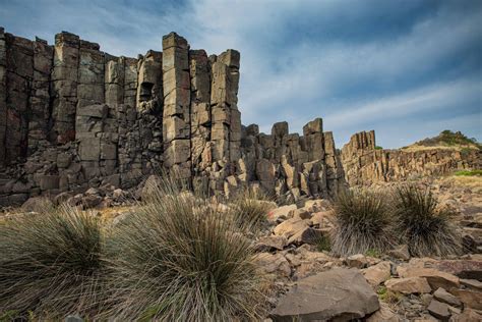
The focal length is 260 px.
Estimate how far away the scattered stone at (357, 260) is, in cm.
360.9
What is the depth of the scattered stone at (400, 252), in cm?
396.3
